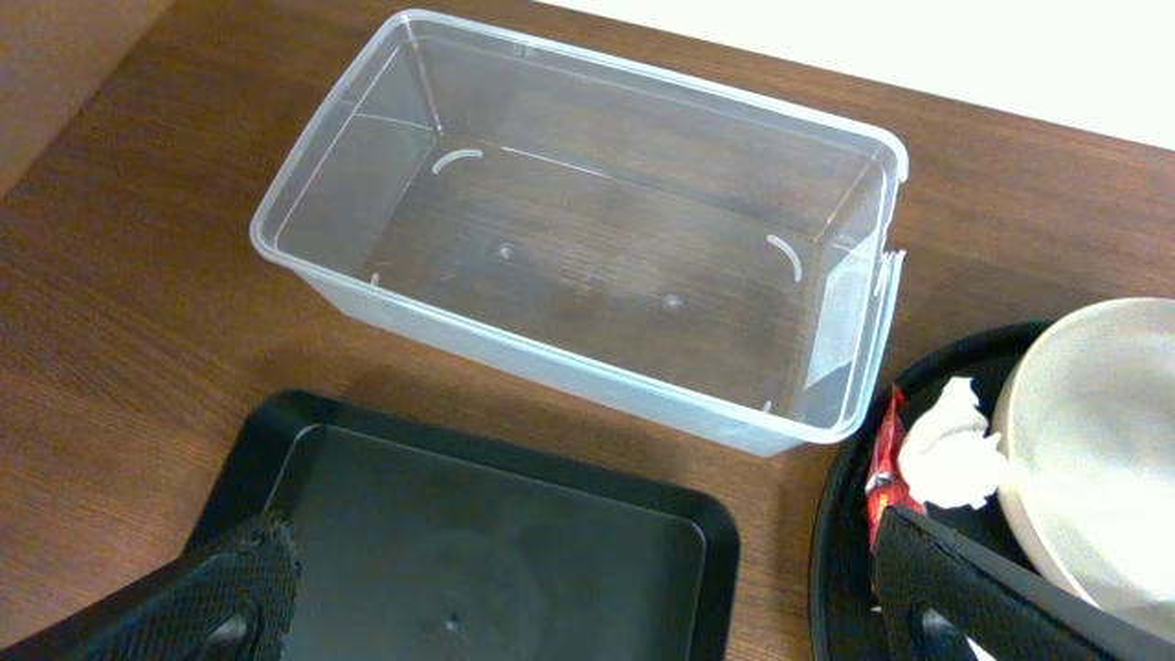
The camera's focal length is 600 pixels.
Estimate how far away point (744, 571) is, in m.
0.33
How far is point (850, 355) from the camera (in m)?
0.29
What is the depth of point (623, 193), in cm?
42.8
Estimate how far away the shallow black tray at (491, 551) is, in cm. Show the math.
True span ≈ 27.5 cm
Edges: (208, 504), (726, 634)
Span in the image = √((726 − 208)² + (634 − 504)²) = 534 px
Distance = focal length × true span / span in the image = 600 × 27.5 / 534 = 30.9 cm
